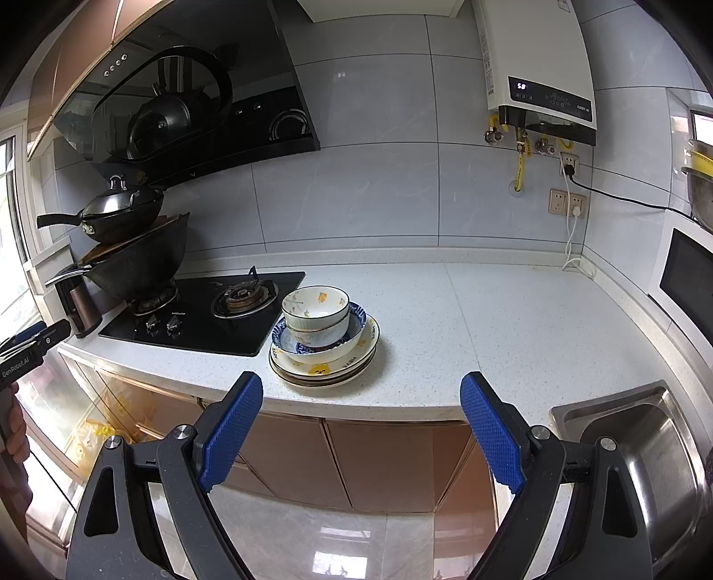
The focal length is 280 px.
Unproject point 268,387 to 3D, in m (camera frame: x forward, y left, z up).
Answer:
(0.440, 0.153, -0.149)

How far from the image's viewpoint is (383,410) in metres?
0.40

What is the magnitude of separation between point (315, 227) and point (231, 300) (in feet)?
1.13

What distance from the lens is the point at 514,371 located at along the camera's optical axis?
41.7 cm

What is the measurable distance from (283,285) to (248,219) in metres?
0.28

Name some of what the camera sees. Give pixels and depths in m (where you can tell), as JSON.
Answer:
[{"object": "sink", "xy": [645, 446]}, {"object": "worktop", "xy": [468, 312], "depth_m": 0.592}, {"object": "blue-patterned bowl", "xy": [321, 345], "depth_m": 0.428}]

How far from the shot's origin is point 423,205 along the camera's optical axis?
0.76m

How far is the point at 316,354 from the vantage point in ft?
1.29

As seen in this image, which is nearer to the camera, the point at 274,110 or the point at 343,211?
the point at 274,110

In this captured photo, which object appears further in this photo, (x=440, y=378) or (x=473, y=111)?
(x=473, y=111)

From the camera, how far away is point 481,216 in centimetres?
75.3

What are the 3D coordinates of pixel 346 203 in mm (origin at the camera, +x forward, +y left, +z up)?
(785, 35, 289)

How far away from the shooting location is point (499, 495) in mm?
256

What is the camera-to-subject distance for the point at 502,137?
1.998 ft

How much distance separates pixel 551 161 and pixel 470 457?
85.6cm

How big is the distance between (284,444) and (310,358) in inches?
10.69

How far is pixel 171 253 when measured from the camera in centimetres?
67.7

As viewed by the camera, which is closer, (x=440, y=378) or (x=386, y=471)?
(x=440, y=378)
